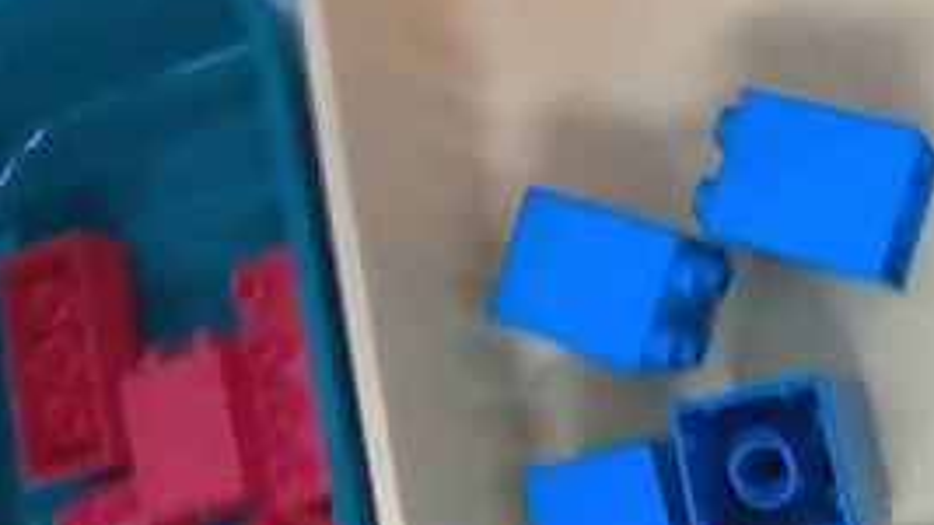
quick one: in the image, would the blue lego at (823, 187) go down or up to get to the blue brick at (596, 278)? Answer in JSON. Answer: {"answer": "down"}
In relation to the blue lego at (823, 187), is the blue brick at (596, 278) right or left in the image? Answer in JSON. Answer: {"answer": "left"}
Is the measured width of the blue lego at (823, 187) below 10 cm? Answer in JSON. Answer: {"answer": true}
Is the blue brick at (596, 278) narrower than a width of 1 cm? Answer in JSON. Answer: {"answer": false}
